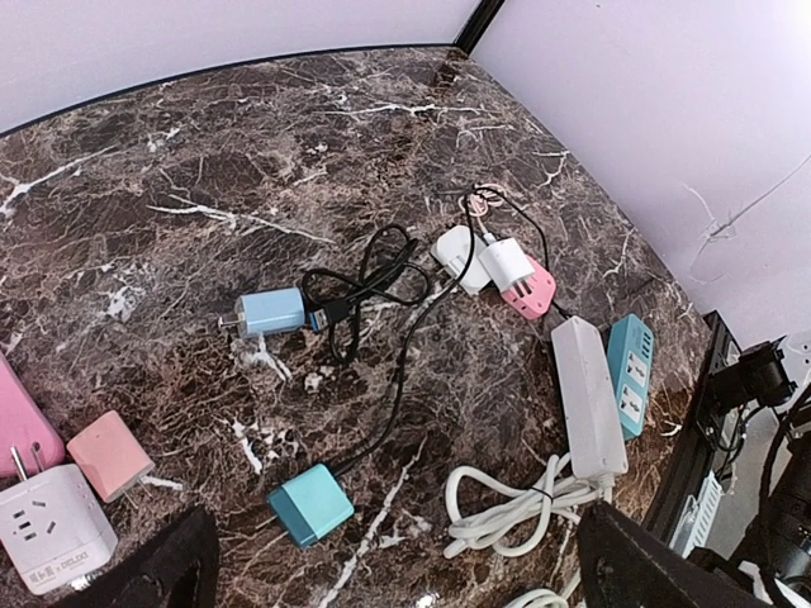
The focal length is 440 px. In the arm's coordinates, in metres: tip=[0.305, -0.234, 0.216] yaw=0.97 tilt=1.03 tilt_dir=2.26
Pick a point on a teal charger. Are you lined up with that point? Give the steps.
Teal charger: pixel (311, 506)
Going straight down, the gripper lands at: (277, 538)
Error right in the picture ≈ 0.016 m
Error up in the picture ≈ 0.022 m
Picture right, in the arm's axes = (cos(yaw), sin(yaw)) = (cos(0.97), sin(0.97)) = (0.565, 0.825)
Picture up, in the arm's axes = (-sin(yaw), cos(yaw)) = (-0.825, 0.565)
Move = error right × picture right + error up × picture up = 0.016 × (0.565, 0.825) + 0.022 × (-0.825, 0.565) = (-0.009, 0.026) m
New position = tip + move = (0.305, -0.234) + (-0.009, 0.026) = (0.296, -0.208) m
Length of the move = √((-0.009)² + 0.026²) = 0.028 m
Lined up (within 0.02 m)? 0.028 ≥ 0.02, so no
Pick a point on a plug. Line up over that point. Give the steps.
Plug: pixel (262, 313)
Going straight down, the gripper lands at: (277, 538)
Error right in the picture ≈ -0.030 m
Error up in the picture ≈ 0.142 m
Picture right, in the arm's axes = (cos(yaw), sin(yaw)) = (cos(0.97), sin(0.97)) = (0.565, 0.825)
Picture up, in the arm's axes = (-sin(yaw), cos(yaw)) = (-0.825, 0.565)
Move = error right × picture right + error up × picture up = -0.030 × (0.565, 0.825) + 0.142 × (-0.825, 0.565) = (-0.134, 0.055) m
New position = tip + move = (0.305, -0.234) + (-0.134, 0.055) = (0.171, -0.179) m
Length of the move = √((-0.134)² + 0.055²) = 0.145 m
Lined up to begin with (within 0.02 m)? 0.145 ≥ 0.02, so no
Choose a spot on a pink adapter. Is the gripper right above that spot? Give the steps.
Pink adapter: pixel (29, 440)
Going straight down, the gripper lands at: (277, 538)
Error right in the picture ≈ -0.166 m
Error up in the picture ≈ 0.030 m
Picture right, in the arm's axes = (cos(yaw), sin(yaw)) = (cos(0.97), sin(0.97)) = (0.565, 0.825)
Picture up, in the arm's axes = (-sin(yaw), cos(yaw)) = (-0.825, 0.565)
Move = error right × picture right + error up × picture up = -0.166 × (0.565, 0.825) + 0.030 × (-0.825, 0.565) = (-0.119, -0.120) m
New position = tip + move = (0.305, -0.234) + (-0.119, -0.120) = (0.186, -0.354) m
Length of the move = √((-0.119)² + (-0.120)²) = 0.169 m
Lined up (within 0.02 m)? 0.169 ≥ 0.02, so no
